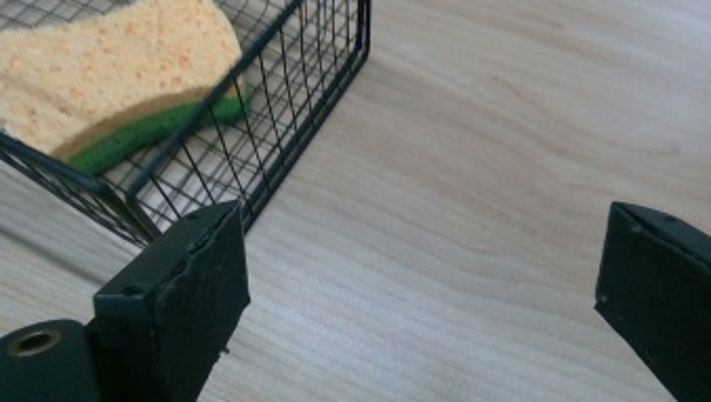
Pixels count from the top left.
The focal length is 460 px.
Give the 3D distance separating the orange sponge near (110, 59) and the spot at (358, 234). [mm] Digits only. 131
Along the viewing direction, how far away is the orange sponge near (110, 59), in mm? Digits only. 202
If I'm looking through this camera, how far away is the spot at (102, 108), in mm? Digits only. 188
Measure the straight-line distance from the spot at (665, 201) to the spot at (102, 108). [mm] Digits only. 248
